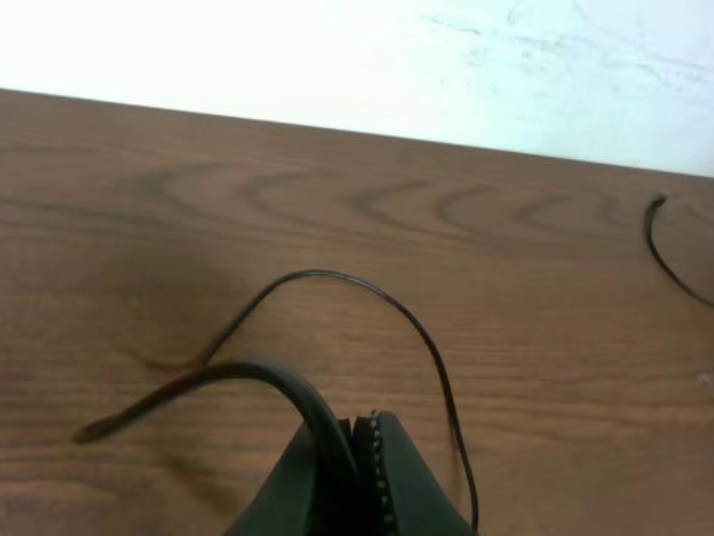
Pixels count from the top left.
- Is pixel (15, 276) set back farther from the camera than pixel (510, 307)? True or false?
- false
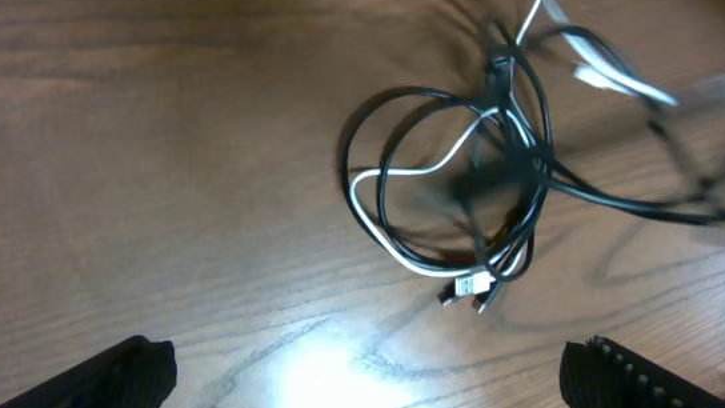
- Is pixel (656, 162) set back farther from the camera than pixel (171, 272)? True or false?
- true
